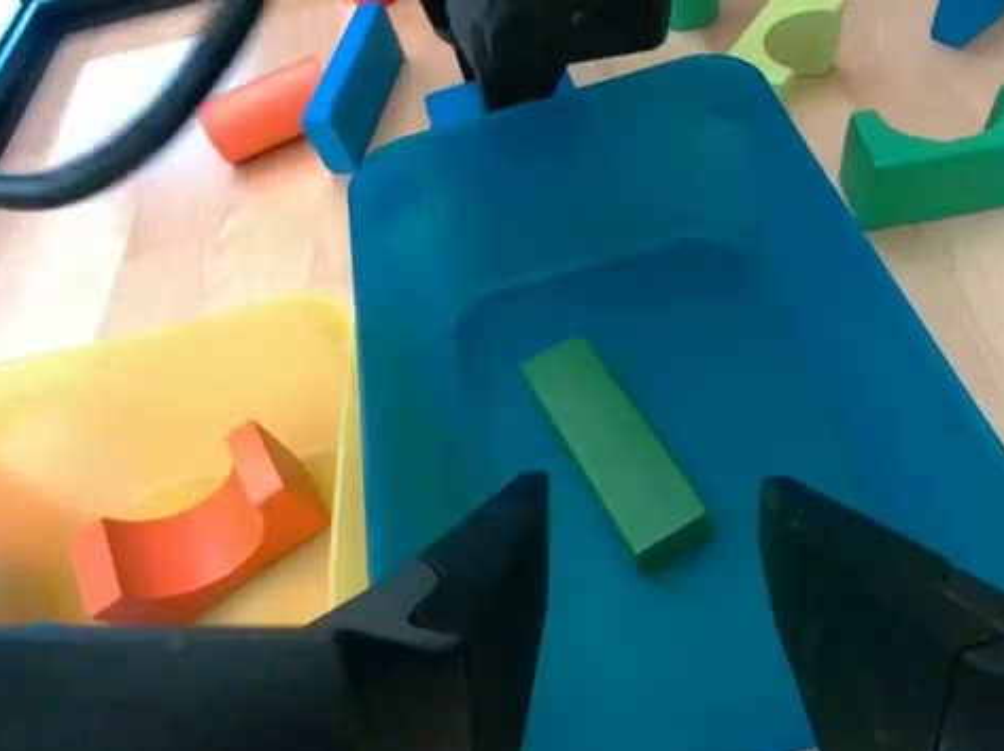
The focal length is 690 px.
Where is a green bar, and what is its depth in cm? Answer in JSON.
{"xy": [646, 495], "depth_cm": 18.9}
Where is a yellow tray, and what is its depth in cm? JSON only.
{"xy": [71, 435], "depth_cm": 20.5}
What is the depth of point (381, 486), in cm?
15.3
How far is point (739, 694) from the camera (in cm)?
17.3
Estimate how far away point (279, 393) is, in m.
0.206
